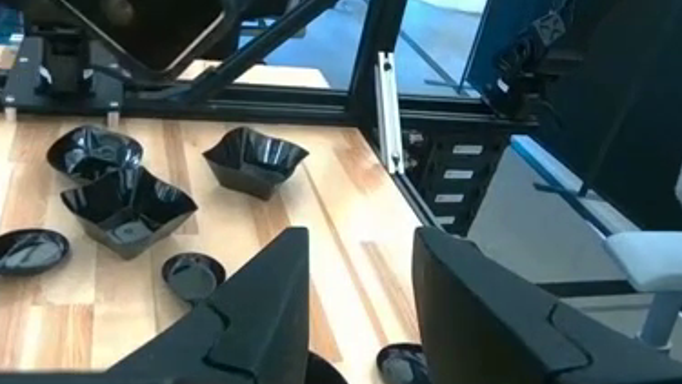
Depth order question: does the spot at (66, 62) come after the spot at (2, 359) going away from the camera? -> Yes.
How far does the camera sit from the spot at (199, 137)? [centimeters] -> About 67.3 cm.
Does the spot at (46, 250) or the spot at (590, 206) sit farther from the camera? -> The spot at (590, 206).
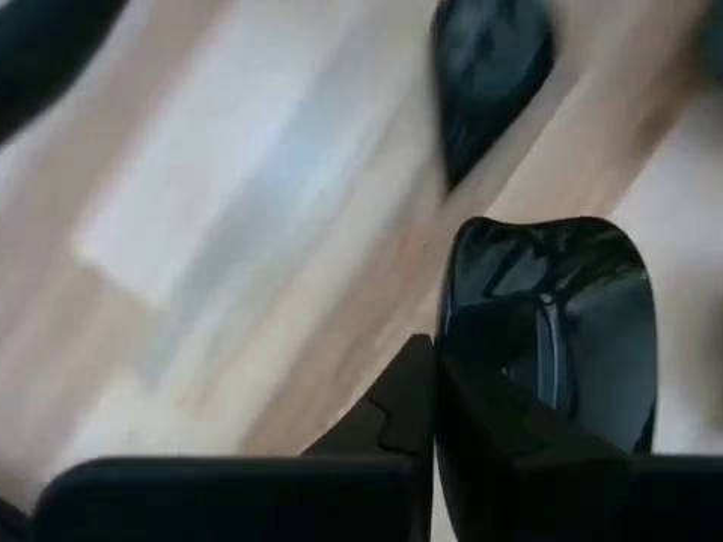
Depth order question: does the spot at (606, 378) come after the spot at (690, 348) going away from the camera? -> No.
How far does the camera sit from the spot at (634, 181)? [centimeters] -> About 20.2 cm.
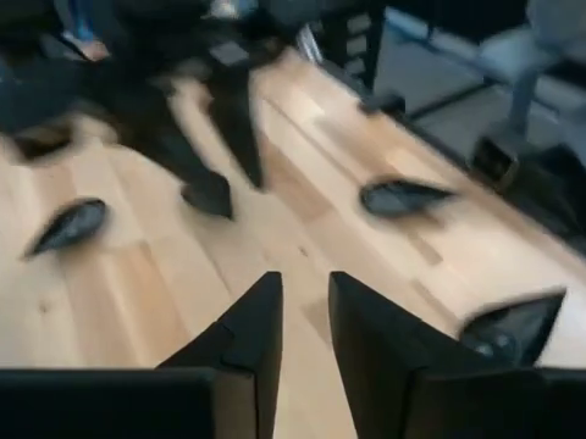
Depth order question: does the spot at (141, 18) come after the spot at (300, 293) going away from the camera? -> No.
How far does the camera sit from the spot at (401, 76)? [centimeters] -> About 213.9 cm.
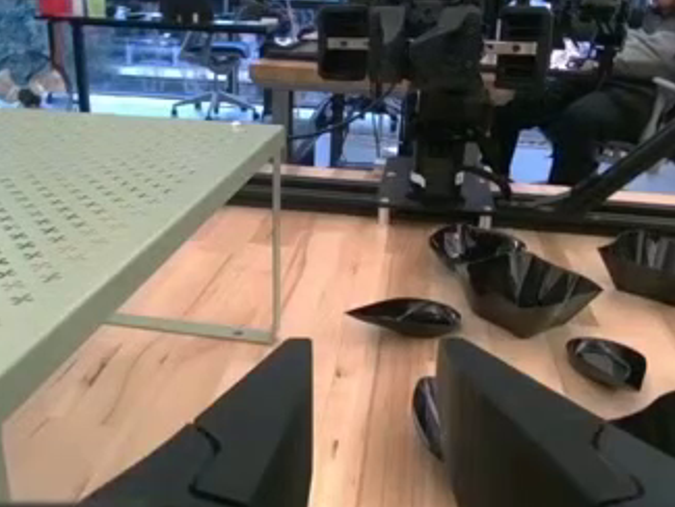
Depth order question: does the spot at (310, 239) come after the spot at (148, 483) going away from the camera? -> Yes.
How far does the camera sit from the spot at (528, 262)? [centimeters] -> About 56.6 cm.
